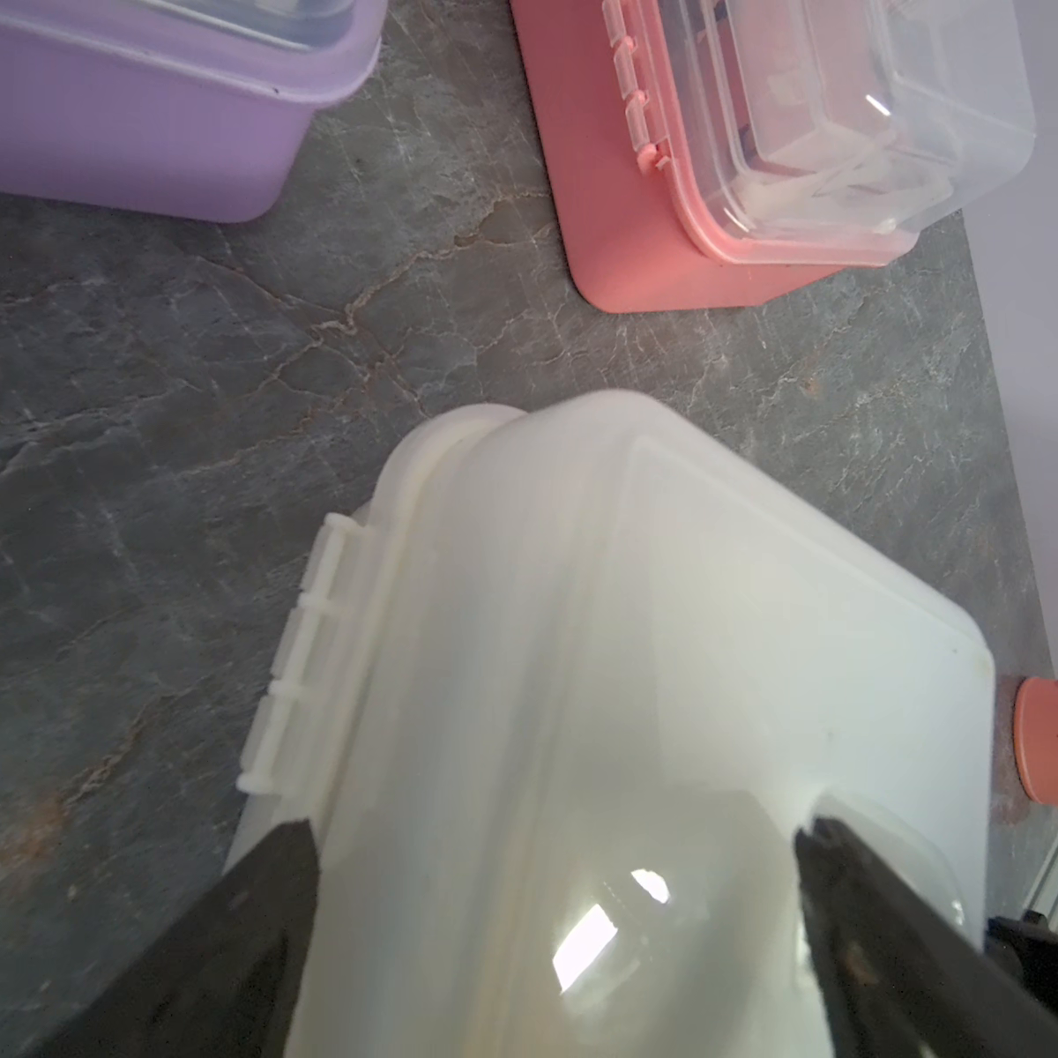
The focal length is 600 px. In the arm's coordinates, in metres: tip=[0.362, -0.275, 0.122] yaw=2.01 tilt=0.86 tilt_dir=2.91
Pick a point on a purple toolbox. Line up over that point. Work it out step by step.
Purple toolbox: pixel (10, 120)
Spot straight below the gripper: (544, 857)
Gap right in the picture ≈ -0.086 m
Gap up in the picture ≈ 0.130 m
Picture right, in the arm's axes = (cos(yaw), sin(yaw)) = (cos(2.01), sin(2.01)) = (-0.425, 0.905)
Picture up, in the arm's axes = (-sin(yaw), cos(yaw)) = (-0.905, -0.425)
Move = gap right * picture right + gap up * picture up = -0.086 * (-0.425, 0.905) + 0.130 * (-0.905, -0.425) = (-0.081, -0.133) m
Goal = tip + move = (0.362, -0.275) + (-0.081, -0.133) = (0.281, -0.408) m
Distance to move = sqrt((-0.081)^2 + (-0.133)^2) = 0.156 m
Lined up before the move (within 0.02 m)? 0.156 >= 0.02, so no
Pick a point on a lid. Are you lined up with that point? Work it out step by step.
Lid: pixel (605, 642)
Spot straight below the gripper: (544, 857)
Gap right in the picture ≈ 0.000 m
Gap up in the picture ≈ 0.032 m
Picture right, in the arm's axes = (cos(yaw), sin(yaw)) = (cos(2.01), sin(2.01)) = (-0.425, 0.905)
Picture up, in the arm's axes = (-sin(yaw), cos(yaw)) = (-0.905, -0.425)
Move = gap right * picture right + gap up * picture up = 0.000 * (-0.425, 0.905) + 0.032 * (-0.905, -0.425) = (-0.029, -0.014) m
Goal = tip + move = (0.362, -0.275) + (-0.029, -0.014) = (0.333, -0.289) m
Distance to move = sqrt((-0.029)^2 + (-0.014)^2) = 0.032 m
Lined up (within 0.02 m)? 0.032 >= 0.02, so no
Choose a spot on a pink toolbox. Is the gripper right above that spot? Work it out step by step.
Pink toolbox: pixel (744, 183)
Spot straight below the gripper: (544, 857)
Gap right in the picture ≈ 0.095 m
Gap up in the picture ≈ 0.166 m
Picture right, in the arm's axes = (cos(yaw), sin(yaw)) = (cos(2.01), sin(2.01)) = (-0.425, 0.905)
Picture up, in the arm's axes = (-sin(yaw), cos(yaw)) = (-0.905, -0.425)
Move = gap right * picture right + gap up * picture up = 0.095 * (-0.425, 0.905) + 0.166 * (-0.905, -0.425) = (-0.191, 0.015) m
Goal = tip + move = (0.362, -0.275) + (-0.191, 0.015) = (0.171, -0.260) m
Distance to move = sqrt((-0.191)^2 + 0.015^2) = 0.192 m
Lined up (within 0.02 m)? 0.192 >= 0.02, so no
